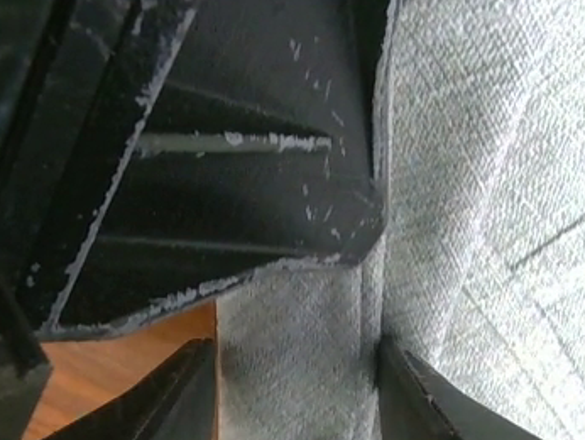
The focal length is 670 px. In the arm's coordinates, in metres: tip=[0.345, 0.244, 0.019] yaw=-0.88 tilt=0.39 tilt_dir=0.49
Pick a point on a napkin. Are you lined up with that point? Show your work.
Napkin: pixel (557, 144)
Going straight down, the gripper lands at: (292, 349)
Offset right in the picture ≈ 0.055 m
Offset up in the picture ≈ 0.046 m
Picture right, in the arm's axes = (cos(yaw), sin(yaw)) = (cos(-0.88), sin(-0.88)) = (0.637, -0.771)
Picture up, in the arm's axes = (-sin(yaw), cos(yaw)) = (0.771, 0.637)
Move = offset right × picture right + offset up × picture up = 0.055 × (0.637, -0.771) + 0.046 × (0.771, 0.637) = (0.071, -0.013) m
Target = tip + move = (0.345, 0.244) + (0.071, -0.013) = (0.416, 0.231) m
Distance to move = √(0.071² + (-0.013)²) = 0.072 m
Lined up (within 0.02 m)? 0.072 ≥ 0.02, so no
